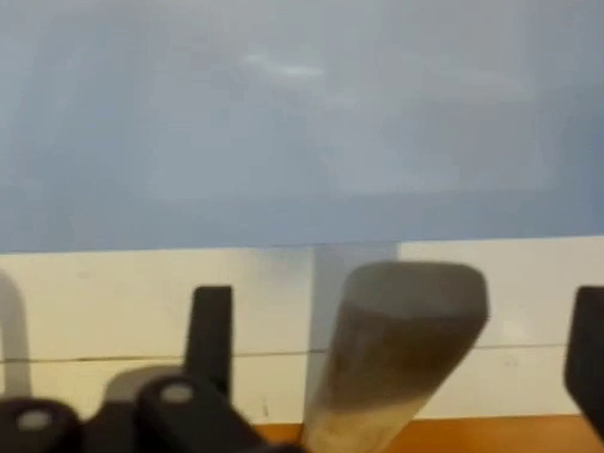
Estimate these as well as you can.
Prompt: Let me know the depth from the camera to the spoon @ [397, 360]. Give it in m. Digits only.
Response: 0.155

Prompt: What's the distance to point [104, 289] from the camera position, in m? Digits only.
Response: 0.241

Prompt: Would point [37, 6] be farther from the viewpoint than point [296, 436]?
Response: Yes.

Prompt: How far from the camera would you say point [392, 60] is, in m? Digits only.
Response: 0.637

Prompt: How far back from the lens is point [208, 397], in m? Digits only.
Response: 0.120

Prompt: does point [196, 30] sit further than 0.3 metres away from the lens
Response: Yes.

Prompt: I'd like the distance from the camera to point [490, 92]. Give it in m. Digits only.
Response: 0.632

